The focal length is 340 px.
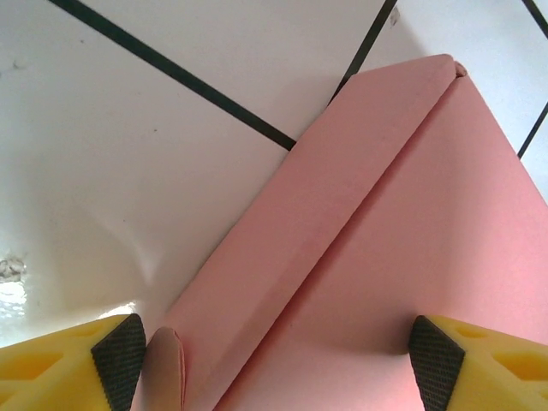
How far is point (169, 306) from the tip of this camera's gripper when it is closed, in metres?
0.04

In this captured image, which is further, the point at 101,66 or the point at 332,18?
the point at 332,18

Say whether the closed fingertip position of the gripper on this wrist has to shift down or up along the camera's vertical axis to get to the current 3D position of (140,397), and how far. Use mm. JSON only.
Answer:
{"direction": "down", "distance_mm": 18}

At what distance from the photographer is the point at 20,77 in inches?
3.19

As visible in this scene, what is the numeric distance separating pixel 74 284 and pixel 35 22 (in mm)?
69

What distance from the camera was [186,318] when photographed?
9.1cm

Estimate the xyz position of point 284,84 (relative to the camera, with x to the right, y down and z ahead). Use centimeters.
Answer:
(0.4, -3.9, 10.6)

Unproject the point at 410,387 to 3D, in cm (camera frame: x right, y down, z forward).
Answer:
(4.1, 5.3, 9.9)

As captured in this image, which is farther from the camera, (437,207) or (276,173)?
(276,173)

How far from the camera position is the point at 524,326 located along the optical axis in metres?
0.12

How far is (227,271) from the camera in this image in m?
0.09

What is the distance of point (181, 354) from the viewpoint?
0.256 feet

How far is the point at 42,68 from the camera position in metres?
0.08

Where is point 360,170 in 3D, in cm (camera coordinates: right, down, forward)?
(2.0, -0.8, 7.6)

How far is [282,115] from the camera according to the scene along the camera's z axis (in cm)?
10.9

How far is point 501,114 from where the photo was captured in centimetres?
14.6

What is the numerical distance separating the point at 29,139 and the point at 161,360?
0.07m

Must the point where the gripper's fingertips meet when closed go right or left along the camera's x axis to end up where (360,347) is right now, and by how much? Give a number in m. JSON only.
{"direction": "right", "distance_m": 0.021}

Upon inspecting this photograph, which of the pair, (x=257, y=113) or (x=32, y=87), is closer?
(x=32, y=87)

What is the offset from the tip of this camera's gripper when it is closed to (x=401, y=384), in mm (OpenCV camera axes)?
(35, 16, 2)

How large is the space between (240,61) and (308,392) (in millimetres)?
92

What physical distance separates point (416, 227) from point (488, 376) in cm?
3.5

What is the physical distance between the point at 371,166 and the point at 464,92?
0.103 ft

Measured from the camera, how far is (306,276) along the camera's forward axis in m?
0.07

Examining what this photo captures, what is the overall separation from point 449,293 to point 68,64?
4.66 inches
